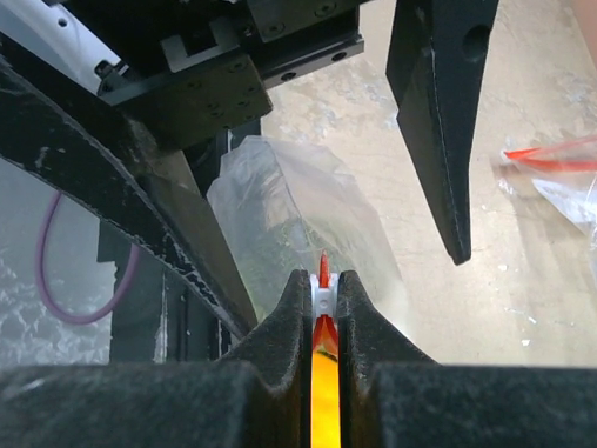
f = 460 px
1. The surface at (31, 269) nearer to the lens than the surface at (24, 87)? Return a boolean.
False
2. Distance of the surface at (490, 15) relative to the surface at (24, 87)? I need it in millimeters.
103
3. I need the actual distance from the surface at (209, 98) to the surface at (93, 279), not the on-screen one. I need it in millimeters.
355
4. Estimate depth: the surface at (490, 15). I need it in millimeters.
108
